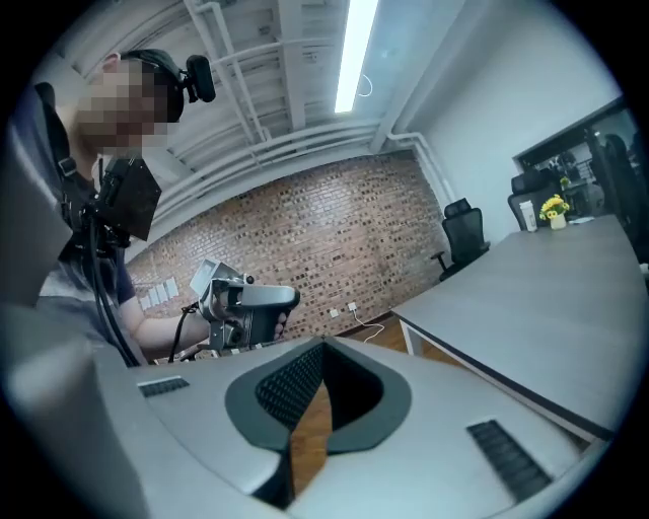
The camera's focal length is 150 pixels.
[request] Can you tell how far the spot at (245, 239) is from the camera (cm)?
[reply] I'd estimate 187.6 centimeters.
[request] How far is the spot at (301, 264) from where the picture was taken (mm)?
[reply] 1902 millimeters or so.
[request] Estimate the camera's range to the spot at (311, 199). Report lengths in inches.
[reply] Looks like 77.5 inches.
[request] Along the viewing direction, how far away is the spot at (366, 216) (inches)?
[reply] Maybe 78.8 inches.
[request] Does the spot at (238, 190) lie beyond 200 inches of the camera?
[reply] No.
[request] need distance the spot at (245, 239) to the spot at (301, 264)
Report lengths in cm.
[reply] Around 80.7 centimeters, point to point.
